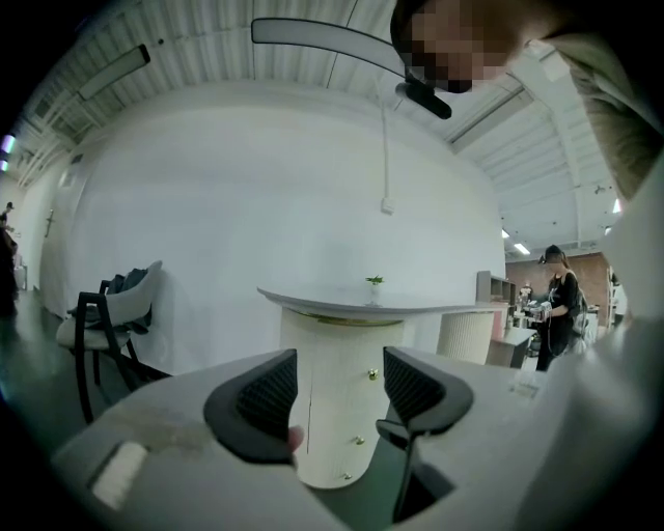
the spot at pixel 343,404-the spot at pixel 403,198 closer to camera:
The spot at pixel 343,404.
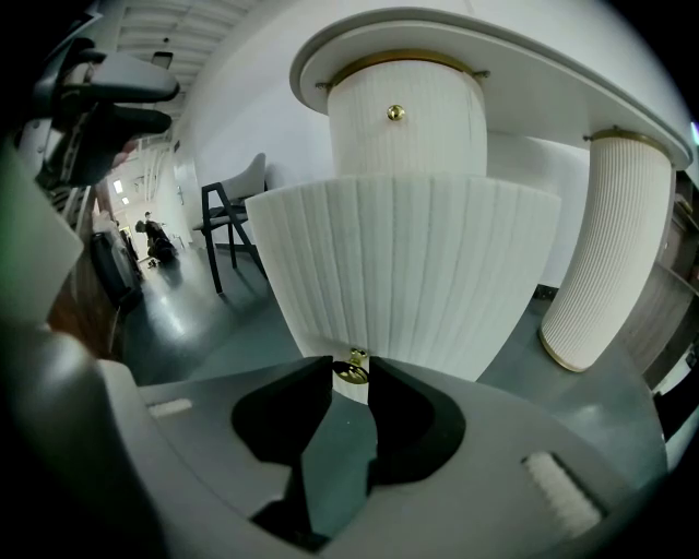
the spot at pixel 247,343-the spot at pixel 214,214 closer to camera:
The spot at pixel 247,343.
